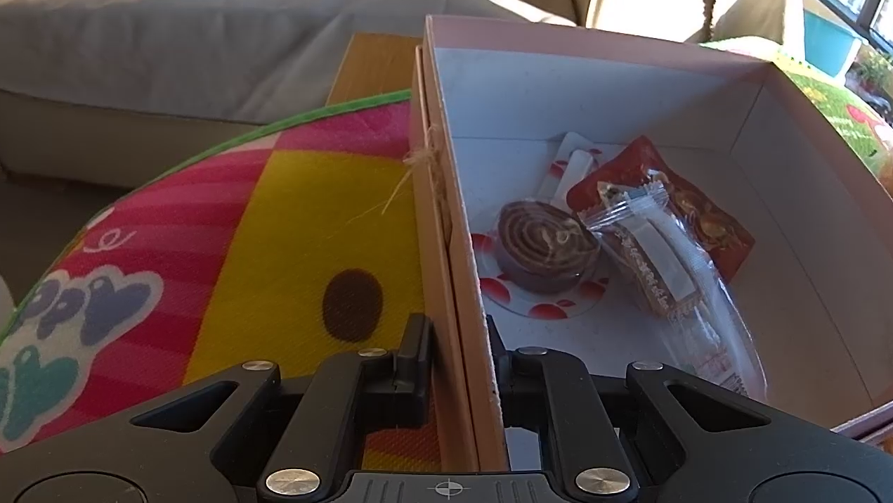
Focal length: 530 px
### Give the pixel coordinates of any play mat.
(277, 245)

### Wider than 50 millimeters? I mean the spiral roll at (544, 245). Reply YES or NO.
NO.

